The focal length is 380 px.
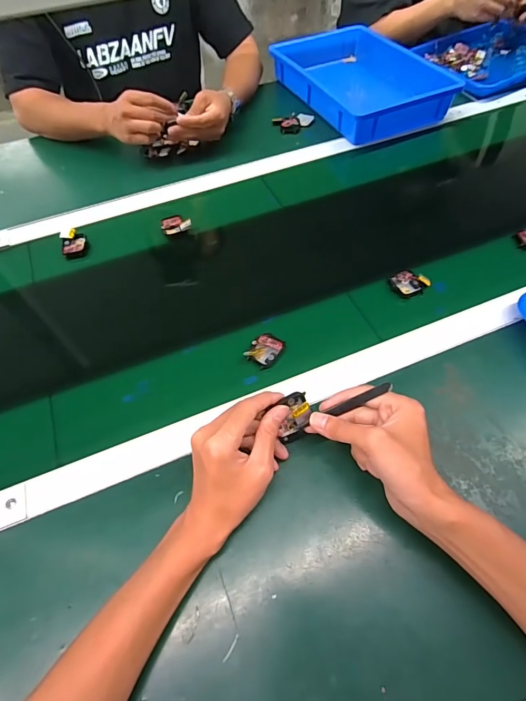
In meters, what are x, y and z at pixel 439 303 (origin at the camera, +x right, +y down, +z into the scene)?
(0.240, -0.063, 0.514)

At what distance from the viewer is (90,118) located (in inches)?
27.04

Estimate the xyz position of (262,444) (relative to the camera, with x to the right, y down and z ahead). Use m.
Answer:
(0.000, 0.087, 0.352)

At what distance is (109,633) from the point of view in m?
0.288

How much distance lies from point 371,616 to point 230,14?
3.561 feet

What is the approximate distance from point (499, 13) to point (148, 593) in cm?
120.9

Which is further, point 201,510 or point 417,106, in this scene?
point 417,106

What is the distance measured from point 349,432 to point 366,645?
6.95 inches

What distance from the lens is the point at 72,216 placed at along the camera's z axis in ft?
2.051

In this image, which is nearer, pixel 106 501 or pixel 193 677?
pixel 193 677

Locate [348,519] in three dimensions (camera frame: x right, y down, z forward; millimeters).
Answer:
(85, 168, 377)

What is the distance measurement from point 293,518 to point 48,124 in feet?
2.740

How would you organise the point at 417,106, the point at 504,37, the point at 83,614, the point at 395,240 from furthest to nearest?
the point at 395,240
the point at 504,37
the point at 417,106
the point at 83,614

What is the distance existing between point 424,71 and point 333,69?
0.254 m

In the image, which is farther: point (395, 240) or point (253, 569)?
point (395, 240)

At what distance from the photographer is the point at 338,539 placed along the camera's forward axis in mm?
367

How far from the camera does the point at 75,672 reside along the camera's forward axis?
10.94 inches

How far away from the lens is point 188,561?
0.316 meters

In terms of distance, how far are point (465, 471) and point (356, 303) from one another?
249 millimetres

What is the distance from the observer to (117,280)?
41.31 inches

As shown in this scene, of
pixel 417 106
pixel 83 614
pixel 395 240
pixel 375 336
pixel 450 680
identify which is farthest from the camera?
pixel 395 240

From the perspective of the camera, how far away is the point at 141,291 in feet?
3.665

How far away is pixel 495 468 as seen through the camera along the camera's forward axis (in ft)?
1.301
